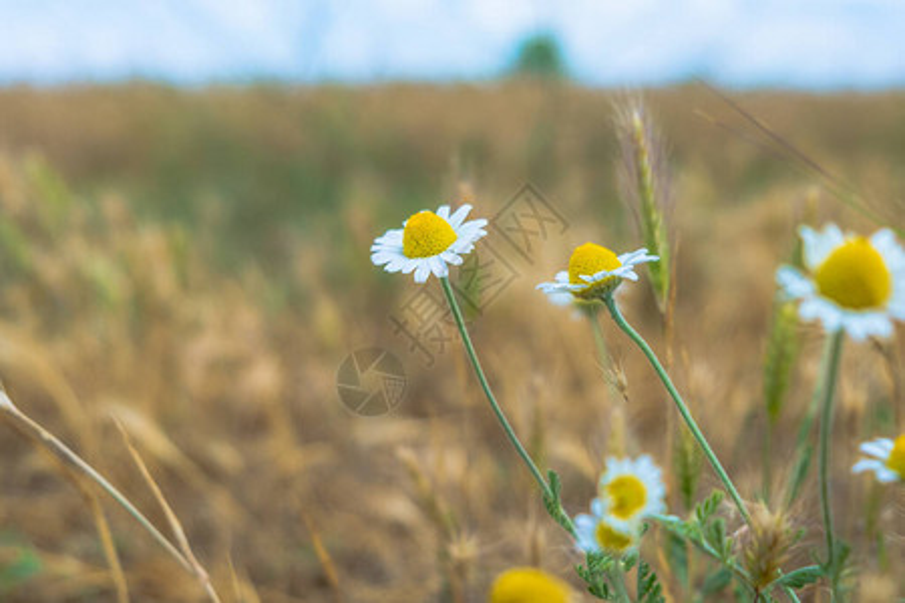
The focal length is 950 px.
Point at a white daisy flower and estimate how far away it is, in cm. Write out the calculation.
Pixel: (429, 244)
Endpoints: (371, 260), (485, 224)
Size in pixels = sqrt((485 - 371)**2 + (260 - 224)**2) = 120 px
True size ~ 2.4 cm
Distance = focal length * true size / size in pixels = 950 * 2.4 / 120 = 19.0 cm
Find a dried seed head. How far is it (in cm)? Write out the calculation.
Pixel: (767, 545)
Endpoints: (759, 587), (773, 511)
Size in pixels = sqrt((773 - 759)**2 + (587 - 511)**2) = 77 px
True size ~ 1.4 cm
Distance = focal length * true size / size in pixels = 950 * 1.4 / 77 = 17.3 cm
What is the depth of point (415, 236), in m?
0.192
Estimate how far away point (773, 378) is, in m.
0.252
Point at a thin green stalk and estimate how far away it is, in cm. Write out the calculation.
Pixel: (491, 398)
Endpoints: (441, 278), (570, 531)
Size in pixels = sqrt((570 - 441)**2 + (531 - 278)**2) = 284 px
True size ~ 5.4 cm
Distance = focal length * true size / size in pixels = 950 * 5.4 / 284 = 18.1 cm
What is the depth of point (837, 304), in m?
0.153
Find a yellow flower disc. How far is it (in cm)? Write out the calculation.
Pixel: (855, 276)
Endpoints: (819, 266), (891, 286)
Size in pixels = sqrt((891 - 819)**2 + (286 - 266)**2) = 75 px
True size ~ 1.2 cm
Distance = focal length * true size / size in pixels = 950 * 1.2 / 75 = 15.2 cm
